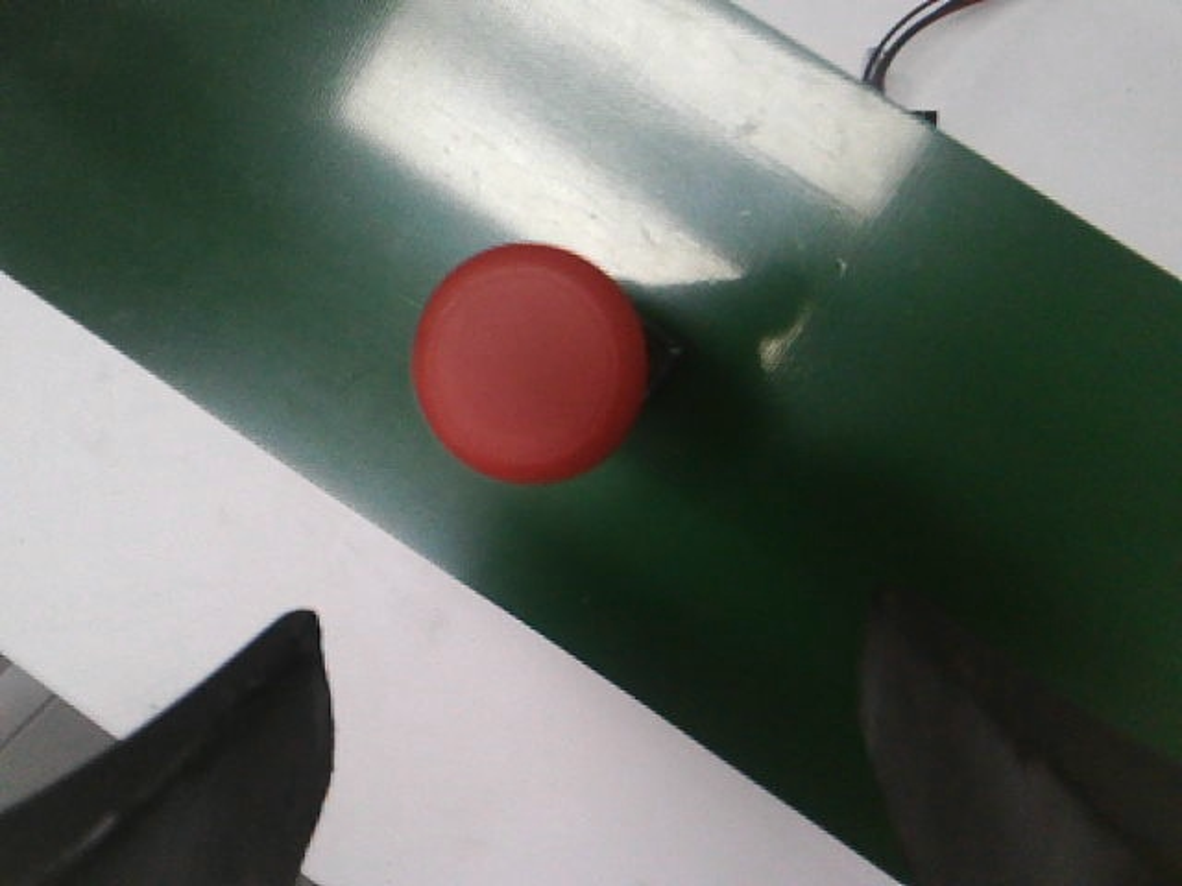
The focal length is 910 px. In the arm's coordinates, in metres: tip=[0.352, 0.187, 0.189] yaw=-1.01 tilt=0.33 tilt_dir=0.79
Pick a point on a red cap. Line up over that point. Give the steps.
Red cap: pixel (530, 359)
Going straight down, the gripper lands at: (637, 537)
Offset right in the picture ≈ -0.010 m
Offset up in the picture ≈ 0.041 m
Picture right, in the arm's axes = (cos(yaw), sin(yaw)) = (cos(-1.01), sin(-1.01)) = (0.532, -0.847)
Picture up, in the arm's axes = (-sin(yaw), cos(yaw)) = (0.847, 0.532)
Move = offset right × picture right + offset up × picture up = -0.010 × (0.532, -0.847) + 0.041 × (0.847, 0.532) = (0.029, 0.030) m
New position = tip + move = (0.352, 0.187) + (0.029, 0.030) = (0.381, 0.217) m
Distance to move = √(0.029² + 0.030²) = 0.042 m
Lined up before the move (within 0.02 m)? 0.042 ≥ 0.02, so no
